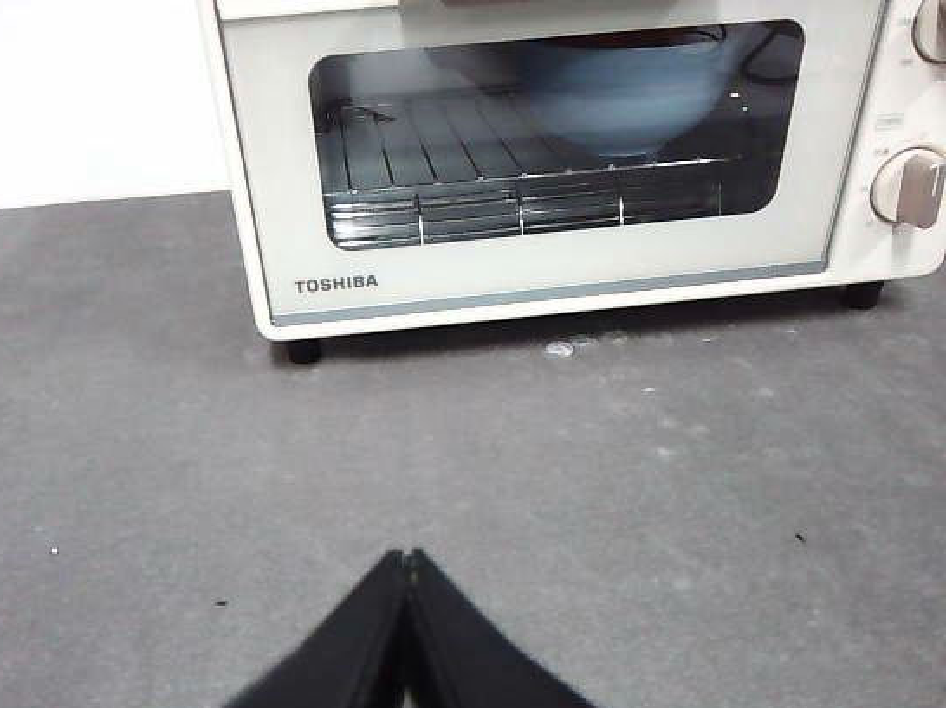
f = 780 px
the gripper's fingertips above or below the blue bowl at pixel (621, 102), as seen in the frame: below
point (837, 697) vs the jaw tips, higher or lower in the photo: lower
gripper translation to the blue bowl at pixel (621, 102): right by 9.7 centimetres, up by 7.9 centimetres and forward by 28.1 centimetres
